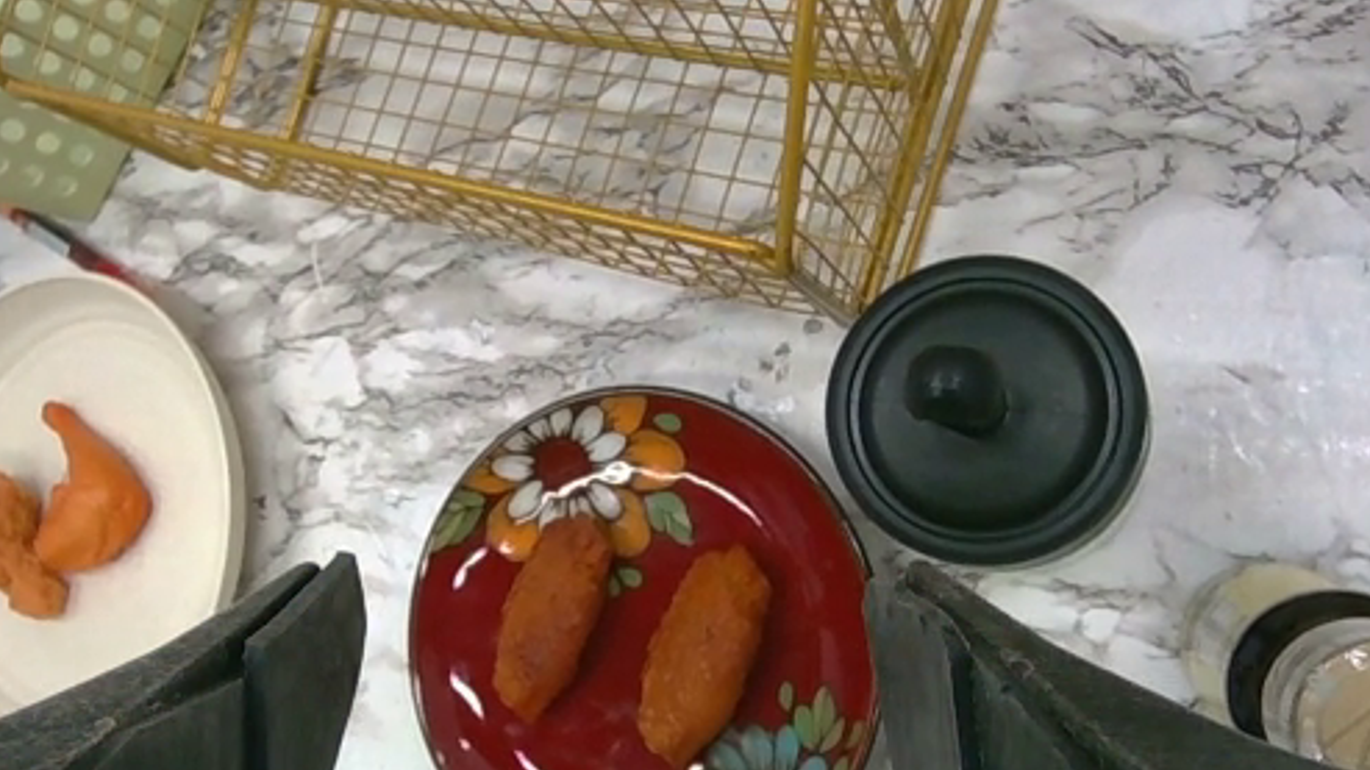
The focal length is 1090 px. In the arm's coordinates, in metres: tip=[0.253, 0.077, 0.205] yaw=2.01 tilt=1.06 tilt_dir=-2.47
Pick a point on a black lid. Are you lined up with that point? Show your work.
Black lid: at (990, 387)
Where the gripper would land if it went straight down: (900, 594)
Error right in the picture ~ 0.045 m
Error up in the picture ~ 0.032 m
Picture right, in the arm's axes = (cos(yaw), sin(yaw)) = (cos(2.01), sin(2.01)) = (-0.425, 0.905)
Picture up, in the arm's axes = (-sin(yaw), cos(yaw)) = (-0.905, -0.425)
Move = error right * picture right + error up * picture up = 0.045 * (-0.425, 0.905) + 0.032 * (-0.905, -0.425) = (-0.048, 0.027) m
New position = tip + move = (0.253, 0.077) + (-0.048, 0.027) = (0.205, 0.104) m
Distance to move = sqrt((-0.048)**2 + 0.027**2) = 0.055 m
Lined up (within 0.02 m)? 0.055 >= 0.02, so no
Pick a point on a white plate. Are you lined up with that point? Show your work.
White plate: at (81, 340)
Where the gripper would land if it went straight down: (900, 594)
Error right in the picture ~ -0.335 m
Error up in the picture ~ 0.112 m
Picture right, in the arm's axes = (cos(yaw), sin(yaw)) = (cos(2.01), sin(2.01)) = (-0.425, 0.905)
Picture up, in the arm's axes = (-sin(yaw), cos(yaw)) = (-0.905, -0.425)
Move = error right * picture right + error up * picture up = -0.335 * (-0.425, 0.905) + 0.112 * (-0.905, -0.425) = (0.041, -0.351) m
New position = tip + move = (0.253, 0.077) + (0.041, -0.351) = (0.294, -0.274) m
Distance to move = sqrt(0.041**2 + (-0.351)**2) = 0.353 m
Lined up (within 0.02 m)? 0.353 >= 0.02, so no
